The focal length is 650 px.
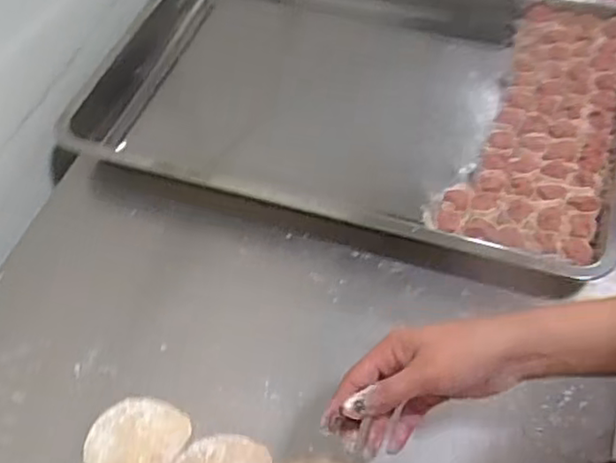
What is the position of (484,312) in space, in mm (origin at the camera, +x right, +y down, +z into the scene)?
(165, 75, 598)

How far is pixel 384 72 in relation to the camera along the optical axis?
2.609ft

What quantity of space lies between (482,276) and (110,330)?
0.358 metres

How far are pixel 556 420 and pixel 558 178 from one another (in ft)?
0.768

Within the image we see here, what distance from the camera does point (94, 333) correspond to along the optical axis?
24.08 inches

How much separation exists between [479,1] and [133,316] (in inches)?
21.22

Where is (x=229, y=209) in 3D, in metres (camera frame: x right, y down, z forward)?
(-0.082, -0.022, 0.678)

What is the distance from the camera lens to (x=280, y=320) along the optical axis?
0.608m

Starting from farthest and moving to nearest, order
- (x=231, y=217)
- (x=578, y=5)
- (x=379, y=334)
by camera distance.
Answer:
(x=578, y=5)
(x=231, y=217)
(x=379, y=334)

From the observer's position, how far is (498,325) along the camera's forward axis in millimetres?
418

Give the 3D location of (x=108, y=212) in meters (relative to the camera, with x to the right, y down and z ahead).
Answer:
(-0.212, -0.020, 0.691)

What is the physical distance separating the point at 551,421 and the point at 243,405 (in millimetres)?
263

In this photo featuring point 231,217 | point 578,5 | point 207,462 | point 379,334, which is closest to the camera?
point 207,462

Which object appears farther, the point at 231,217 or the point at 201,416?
the point at 231,217

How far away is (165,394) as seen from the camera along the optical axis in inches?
22.65

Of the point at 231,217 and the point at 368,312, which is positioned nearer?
the point at 368,312

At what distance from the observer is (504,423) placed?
534mm

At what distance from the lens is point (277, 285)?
2.063 feet

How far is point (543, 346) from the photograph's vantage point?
1.357 feet

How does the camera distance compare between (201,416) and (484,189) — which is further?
(484,189)

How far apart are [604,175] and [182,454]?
1.543ft

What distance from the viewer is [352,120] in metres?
0.777

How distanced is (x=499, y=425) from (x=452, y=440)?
0.140 feet
